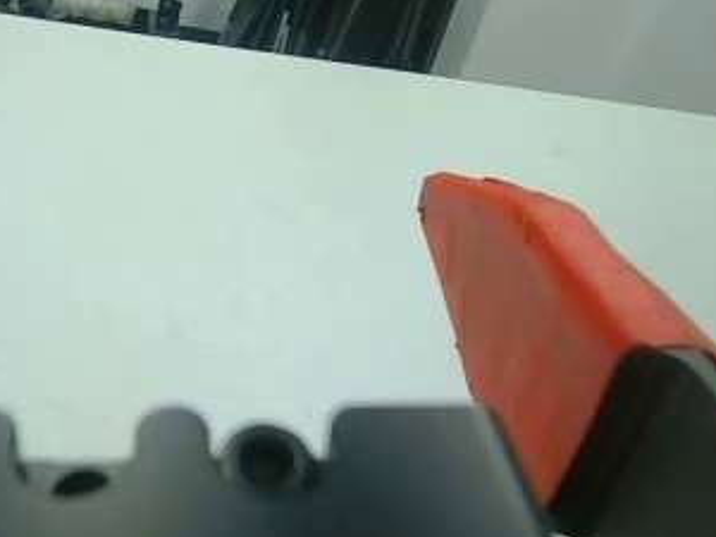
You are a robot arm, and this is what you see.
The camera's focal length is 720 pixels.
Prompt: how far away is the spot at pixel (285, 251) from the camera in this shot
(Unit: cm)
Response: Approx. 34.5 centimeters.

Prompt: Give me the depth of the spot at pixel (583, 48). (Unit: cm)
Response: Approx. 326.8 centimeters.

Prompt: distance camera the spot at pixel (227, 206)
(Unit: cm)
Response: Approx. 36.9 centimeters.

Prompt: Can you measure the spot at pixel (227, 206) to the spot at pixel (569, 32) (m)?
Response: Approx. 3.124 meters.

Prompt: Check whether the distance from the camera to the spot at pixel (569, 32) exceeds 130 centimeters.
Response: Yep.

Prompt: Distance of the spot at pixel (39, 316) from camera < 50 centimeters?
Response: Yep.

